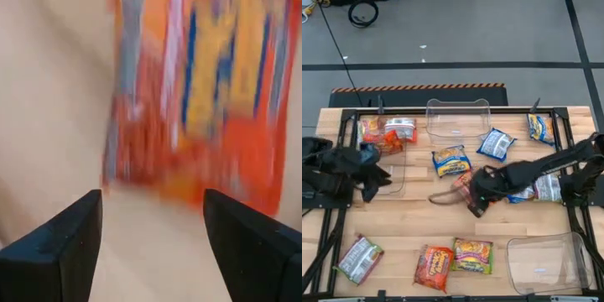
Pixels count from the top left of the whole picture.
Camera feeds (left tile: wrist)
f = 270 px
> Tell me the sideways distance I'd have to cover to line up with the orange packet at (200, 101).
right: 2.9 centimetres
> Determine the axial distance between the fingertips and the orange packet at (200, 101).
around 6.0 centimetres
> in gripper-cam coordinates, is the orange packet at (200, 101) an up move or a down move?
up
